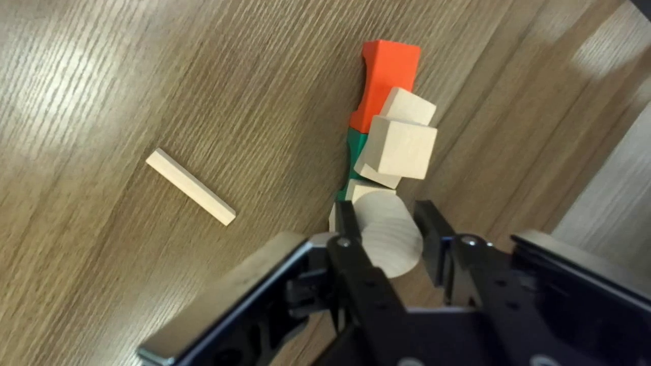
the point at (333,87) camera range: 0.274 m
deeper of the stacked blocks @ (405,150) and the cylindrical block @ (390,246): the stacked blocks
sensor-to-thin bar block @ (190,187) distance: 0.256 m
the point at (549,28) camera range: 0.300 m
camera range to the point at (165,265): 0.286 m
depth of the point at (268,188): 0.285 m
